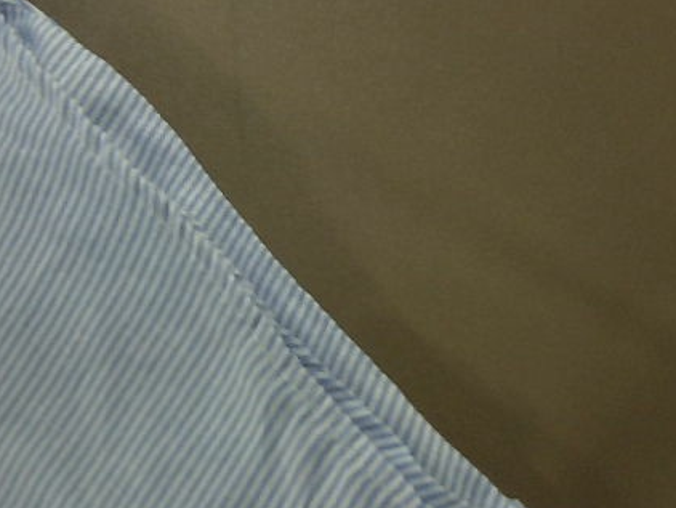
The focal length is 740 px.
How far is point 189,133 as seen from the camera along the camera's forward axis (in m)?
0.177

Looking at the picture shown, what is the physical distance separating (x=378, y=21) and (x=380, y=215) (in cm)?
4.6

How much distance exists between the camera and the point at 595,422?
0.516 feet

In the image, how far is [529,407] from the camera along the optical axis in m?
0.159

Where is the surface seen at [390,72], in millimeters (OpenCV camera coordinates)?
(12, -42, 171)

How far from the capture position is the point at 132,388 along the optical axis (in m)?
0.166

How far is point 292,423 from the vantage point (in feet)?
0.512

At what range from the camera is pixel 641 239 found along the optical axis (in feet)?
0.522

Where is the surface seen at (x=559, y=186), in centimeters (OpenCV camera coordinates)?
(4.9, -1.5, 16.2)

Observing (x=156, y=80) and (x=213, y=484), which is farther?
(x=156, y=80)

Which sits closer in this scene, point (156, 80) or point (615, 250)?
point (615, 250)

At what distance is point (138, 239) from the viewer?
6.55 inches

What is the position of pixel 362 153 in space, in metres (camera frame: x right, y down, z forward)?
(0.006, -0.023, 0.170)

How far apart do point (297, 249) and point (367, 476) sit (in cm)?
5.2

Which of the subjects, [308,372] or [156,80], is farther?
[156,80]

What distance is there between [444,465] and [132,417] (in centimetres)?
6.8

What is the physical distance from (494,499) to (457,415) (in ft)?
0.059

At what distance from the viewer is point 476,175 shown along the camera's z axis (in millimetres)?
165

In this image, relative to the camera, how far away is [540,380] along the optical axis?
0.523 feet

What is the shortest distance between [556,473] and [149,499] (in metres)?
0.086
